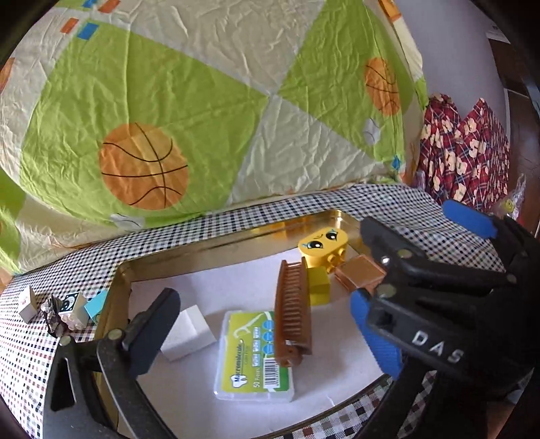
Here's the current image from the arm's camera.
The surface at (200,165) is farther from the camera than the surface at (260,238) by 3.0 inches.
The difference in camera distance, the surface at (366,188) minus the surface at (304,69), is 5.2 inches.
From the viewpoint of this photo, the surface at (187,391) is 4.7 inches away.
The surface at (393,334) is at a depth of 2.3 inches.
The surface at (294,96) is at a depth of 12.6 inches.
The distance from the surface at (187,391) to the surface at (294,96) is 17.3 inches.
